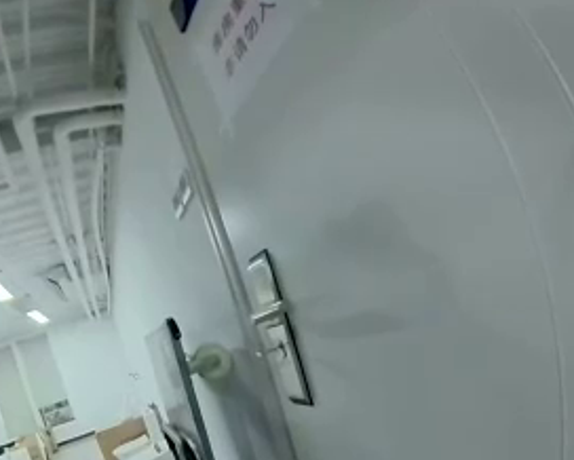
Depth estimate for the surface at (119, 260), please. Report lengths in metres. 2.600 m
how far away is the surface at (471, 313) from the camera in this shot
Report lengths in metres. 0.338 m
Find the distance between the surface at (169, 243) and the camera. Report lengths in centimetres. 124.7 cm
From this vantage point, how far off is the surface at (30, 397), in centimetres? 383.9 cm
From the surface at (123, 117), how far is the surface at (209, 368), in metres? 1.343 m
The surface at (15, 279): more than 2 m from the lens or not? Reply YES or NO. YES
